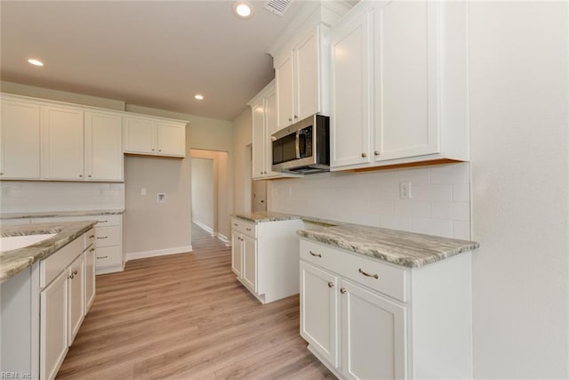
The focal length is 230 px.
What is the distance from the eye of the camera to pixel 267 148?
2938 mm

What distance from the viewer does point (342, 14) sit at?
2.00 metres

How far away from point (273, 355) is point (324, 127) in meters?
1.77

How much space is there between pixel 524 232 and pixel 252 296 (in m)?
2.32

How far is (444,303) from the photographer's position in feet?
3.89

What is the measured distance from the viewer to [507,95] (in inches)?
48.3

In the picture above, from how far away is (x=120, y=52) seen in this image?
2545 millimetres

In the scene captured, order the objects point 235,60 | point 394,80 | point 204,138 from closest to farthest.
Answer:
1. point 394,80
2. point 235,60
3. point 204,138

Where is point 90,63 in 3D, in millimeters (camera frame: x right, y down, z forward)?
(-2307, -1499, 2744)

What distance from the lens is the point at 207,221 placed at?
22.6ft

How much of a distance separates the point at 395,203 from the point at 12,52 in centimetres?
416

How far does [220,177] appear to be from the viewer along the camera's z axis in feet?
18.9

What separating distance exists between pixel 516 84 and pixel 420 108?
45cm

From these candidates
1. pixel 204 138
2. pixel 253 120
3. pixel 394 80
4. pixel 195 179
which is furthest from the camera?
pixel 195 179

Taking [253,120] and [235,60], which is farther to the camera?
[253,120]

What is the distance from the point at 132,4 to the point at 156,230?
3.47 meters

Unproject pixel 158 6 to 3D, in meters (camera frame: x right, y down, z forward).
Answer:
(-1.04, -1.51, 1.91)

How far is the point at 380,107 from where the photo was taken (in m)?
1.50

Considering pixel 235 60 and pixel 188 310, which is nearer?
pixel 188 310

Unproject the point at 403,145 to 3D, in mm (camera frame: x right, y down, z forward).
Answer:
(711, -266, 1385)

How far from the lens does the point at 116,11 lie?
1.96m

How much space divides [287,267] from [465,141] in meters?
1.94

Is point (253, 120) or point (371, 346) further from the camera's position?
point (253, 120)
